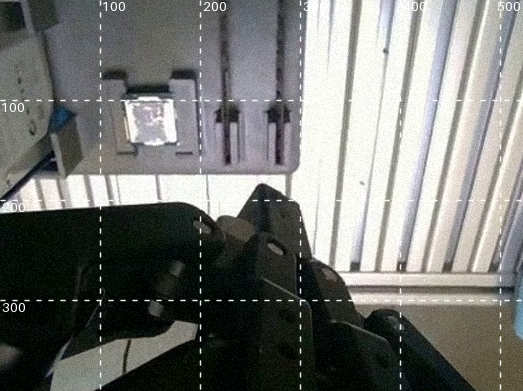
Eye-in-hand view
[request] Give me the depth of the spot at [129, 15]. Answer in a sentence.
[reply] Looking through the camera, the spot at [129, 15] is about 32.1 cm away.
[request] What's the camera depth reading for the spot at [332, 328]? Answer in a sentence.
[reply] The spot at [332, 328] sits 10.0 cm from the camera.
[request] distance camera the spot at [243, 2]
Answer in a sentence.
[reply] The camera sees the spot at [243, 2] at a depth of 31.7 cm.
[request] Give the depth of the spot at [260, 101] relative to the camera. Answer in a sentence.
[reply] The spot at [260, 101] lies at roughly 34.5 cm from the camera.
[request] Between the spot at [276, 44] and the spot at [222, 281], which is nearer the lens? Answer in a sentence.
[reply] In this photo, of the spot at [222, 281] and the spot at [276, 44], the one closer to the camera is the spot at [222, 281].
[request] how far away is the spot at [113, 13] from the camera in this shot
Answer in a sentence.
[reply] From where the picture was taken, the spot at [113, 13] is about 32.1 cm away.
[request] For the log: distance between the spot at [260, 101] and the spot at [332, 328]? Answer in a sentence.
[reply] The spot at [260, 101] and the spot at [332, 328] sit about 26.2 cm from each other.
